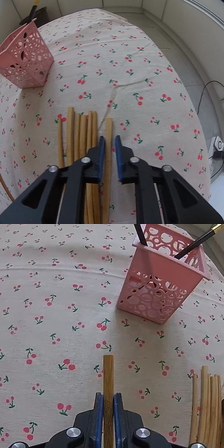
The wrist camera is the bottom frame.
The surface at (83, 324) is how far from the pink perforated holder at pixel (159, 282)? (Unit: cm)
Around 9.8 cm
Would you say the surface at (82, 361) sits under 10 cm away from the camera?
No
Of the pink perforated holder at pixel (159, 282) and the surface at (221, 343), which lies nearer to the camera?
The pink perforated holder at pixel (159, 282)
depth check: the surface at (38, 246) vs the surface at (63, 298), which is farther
The surface at (38, 246)
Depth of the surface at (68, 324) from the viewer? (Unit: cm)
Around 20.3 cm
